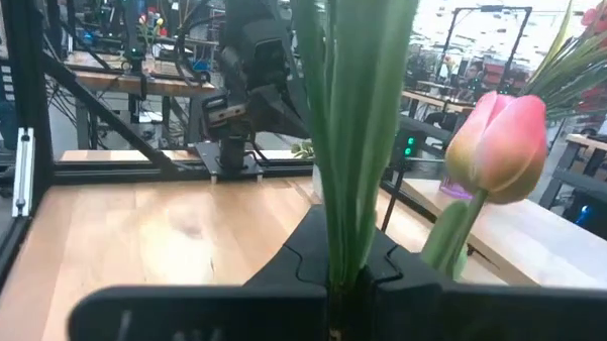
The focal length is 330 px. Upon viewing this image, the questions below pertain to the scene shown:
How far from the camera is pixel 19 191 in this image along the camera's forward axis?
497 millimetres

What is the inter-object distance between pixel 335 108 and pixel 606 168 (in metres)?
3.573

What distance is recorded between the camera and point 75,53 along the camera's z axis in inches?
71.85

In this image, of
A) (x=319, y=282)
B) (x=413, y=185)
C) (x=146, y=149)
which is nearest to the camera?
(x=319, y=282)

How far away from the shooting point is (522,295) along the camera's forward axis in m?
0.035

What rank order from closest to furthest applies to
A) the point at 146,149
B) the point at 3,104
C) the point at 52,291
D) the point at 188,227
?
1. the point at 52,291
2. the point at 188,227
3. the point at 146,149
4. the point at 3,104

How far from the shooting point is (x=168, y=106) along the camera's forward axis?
110.72 inches

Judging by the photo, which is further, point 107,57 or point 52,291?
point 107,57

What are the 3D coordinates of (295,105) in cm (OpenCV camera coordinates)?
(-0.9, -7.6, 38.0)

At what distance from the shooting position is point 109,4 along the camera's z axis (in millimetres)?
1871

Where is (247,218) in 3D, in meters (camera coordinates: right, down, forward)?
(-0.102, 0.088, 0.599)

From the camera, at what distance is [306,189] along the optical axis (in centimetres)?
76.2

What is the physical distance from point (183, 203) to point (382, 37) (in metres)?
0.601

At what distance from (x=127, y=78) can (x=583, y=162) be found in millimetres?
3529

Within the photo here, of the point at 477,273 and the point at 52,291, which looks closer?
the point at 52,291

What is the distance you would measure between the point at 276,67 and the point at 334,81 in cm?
34.4

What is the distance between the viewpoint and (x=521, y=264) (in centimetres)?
31.9

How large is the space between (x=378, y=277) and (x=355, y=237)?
0.057 feet

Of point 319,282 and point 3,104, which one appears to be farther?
point 3,104

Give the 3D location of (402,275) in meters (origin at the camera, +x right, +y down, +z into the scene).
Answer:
(0.019, 0.020, 0.063)

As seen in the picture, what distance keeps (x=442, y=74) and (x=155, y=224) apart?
4311 millimetres

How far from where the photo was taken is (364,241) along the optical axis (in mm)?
75

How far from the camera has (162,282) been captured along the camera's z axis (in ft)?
1.362
